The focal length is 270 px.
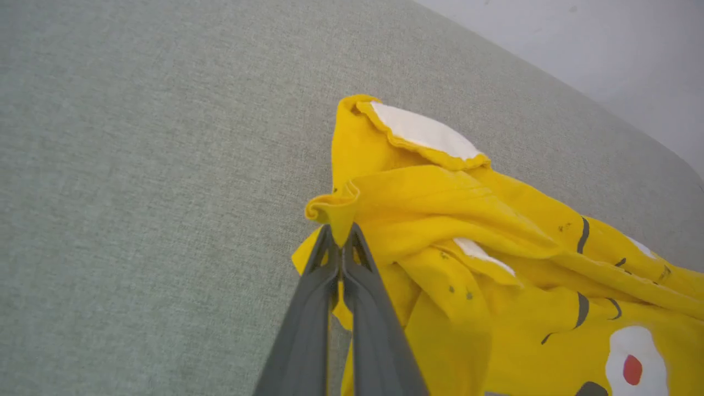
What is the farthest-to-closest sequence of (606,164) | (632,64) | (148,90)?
(632,64), (606,164), (148,90)

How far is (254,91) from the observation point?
0.180 metres

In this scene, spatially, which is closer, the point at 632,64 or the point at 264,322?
the point at 264,322

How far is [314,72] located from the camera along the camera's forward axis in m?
0.202

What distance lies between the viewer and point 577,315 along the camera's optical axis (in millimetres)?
176

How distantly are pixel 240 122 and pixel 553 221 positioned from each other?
22.0 centimetres

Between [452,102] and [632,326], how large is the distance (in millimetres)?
230

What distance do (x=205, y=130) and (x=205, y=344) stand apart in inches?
4.50

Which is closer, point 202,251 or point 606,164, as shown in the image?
point 202,251

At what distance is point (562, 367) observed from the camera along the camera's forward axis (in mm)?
174

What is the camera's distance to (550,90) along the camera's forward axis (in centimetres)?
33.3

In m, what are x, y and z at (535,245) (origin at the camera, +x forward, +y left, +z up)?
(0.146, -0.101, -0.029)

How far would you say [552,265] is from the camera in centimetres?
17.7

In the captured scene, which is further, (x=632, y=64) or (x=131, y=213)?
(x=632, y=64)

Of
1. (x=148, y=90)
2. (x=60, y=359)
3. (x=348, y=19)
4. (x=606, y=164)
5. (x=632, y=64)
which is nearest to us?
(x=60, y=359)

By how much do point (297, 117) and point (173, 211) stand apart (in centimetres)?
9.2

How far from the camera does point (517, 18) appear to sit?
44.1 cm

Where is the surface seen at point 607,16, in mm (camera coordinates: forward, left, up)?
(407, -410, 281)

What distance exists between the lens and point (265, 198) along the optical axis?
155 millimetres

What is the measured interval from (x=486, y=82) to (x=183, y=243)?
298mm

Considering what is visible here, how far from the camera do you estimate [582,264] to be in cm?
17.1

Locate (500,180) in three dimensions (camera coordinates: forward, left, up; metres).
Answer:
(0.182, -0.100, 0.007)

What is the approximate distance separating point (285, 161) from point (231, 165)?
1.19 inches
